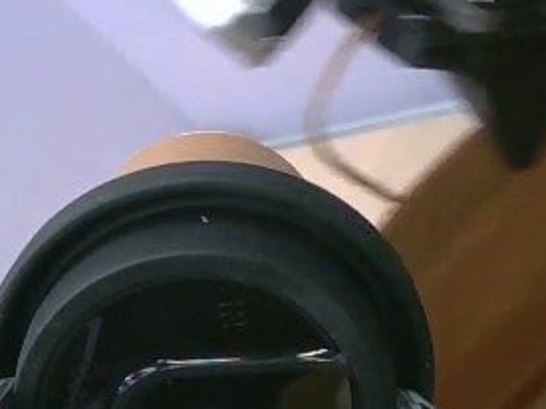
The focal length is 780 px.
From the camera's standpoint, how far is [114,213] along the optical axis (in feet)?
0.455

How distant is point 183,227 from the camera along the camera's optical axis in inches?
5.28

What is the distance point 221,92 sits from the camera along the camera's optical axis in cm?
94.2

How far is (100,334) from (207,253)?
25mm

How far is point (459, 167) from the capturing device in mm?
336

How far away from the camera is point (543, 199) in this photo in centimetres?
38.2

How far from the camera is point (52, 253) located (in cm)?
13.9

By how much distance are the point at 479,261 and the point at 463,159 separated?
6.5cm

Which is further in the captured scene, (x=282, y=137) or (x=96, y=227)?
(x=282, y=137)

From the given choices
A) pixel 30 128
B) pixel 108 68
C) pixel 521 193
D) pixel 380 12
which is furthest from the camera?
pixel 108 68

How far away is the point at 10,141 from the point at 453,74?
602 millimetres

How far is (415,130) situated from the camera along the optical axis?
2.659ft

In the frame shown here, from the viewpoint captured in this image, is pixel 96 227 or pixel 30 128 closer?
pixel 96 227

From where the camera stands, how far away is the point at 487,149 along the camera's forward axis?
33.8 cm

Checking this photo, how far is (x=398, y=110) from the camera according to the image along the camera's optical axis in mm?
883

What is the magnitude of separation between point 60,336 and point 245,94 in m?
0.819

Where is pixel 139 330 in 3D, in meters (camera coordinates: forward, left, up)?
(0.133, 0.023, -0.022)

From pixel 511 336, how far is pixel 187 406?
345 mm

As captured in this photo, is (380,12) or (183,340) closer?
(183,340)

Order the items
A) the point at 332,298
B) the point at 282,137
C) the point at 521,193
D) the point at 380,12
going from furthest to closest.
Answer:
the point at 282,137, the point at 521,193, the point at 380,12, the point at 332,298

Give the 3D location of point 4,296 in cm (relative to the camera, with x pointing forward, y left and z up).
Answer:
(14.0, 5.0, -1.7)

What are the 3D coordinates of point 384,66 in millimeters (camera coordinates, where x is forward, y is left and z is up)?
(838, -116, 143)

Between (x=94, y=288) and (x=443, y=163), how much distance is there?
0.752ft
